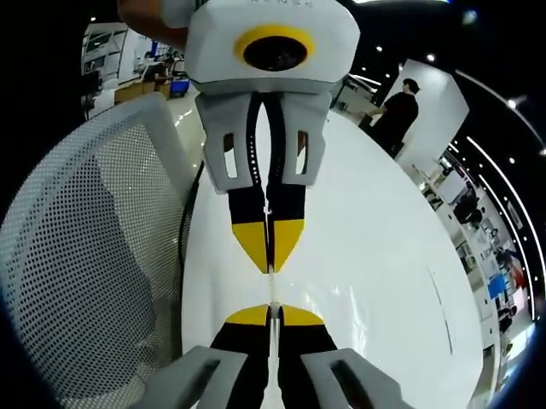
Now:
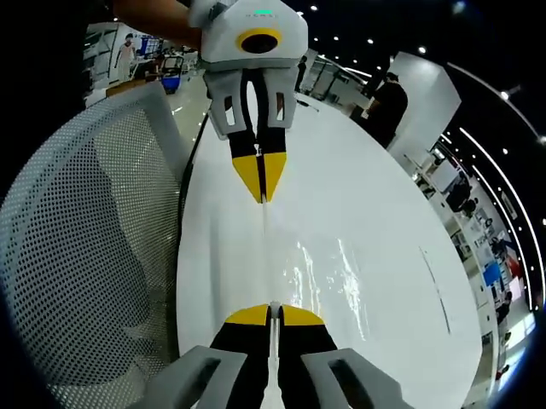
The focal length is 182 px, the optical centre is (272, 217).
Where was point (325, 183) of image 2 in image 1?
[335, 201]
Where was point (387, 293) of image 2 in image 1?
[392, 318]
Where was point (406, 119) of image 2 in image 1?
[414, 128]
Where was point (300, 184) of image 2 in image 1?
[309, 203]
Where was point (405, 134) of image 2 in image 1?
[413, 143]
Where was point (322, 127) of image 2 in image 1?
[331, 138]
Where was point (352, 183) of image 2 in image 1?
[362, 200]
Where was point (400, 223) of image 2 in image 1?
[408, 242]
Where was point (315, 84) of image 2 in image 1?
hidden
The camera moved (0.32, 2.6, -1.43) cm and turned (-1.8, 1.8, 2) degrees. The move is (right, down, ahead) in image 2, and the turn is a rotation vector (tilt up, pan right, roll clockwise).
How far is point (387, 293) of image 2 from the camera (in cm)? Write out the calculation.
In image 1: (392, 318)
Lens distortion: too large to triangulate
Depth by eye ≈ 25.4 cm
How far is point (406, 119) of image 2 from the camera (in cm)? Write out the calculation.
In image 1: (414, 128)
Lens distortion: too large to triangulate
Depth by eye ≈ 174.4 cm
